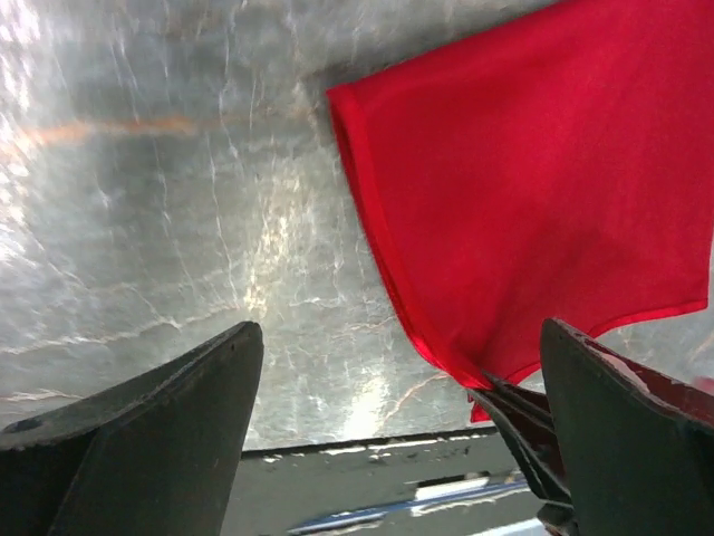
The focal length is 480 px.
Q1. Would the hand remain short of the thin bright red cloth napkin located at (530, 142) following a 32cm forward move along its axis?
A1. nope

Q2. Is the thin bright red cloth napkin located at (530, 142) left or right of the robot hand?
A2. From what I can see, right.

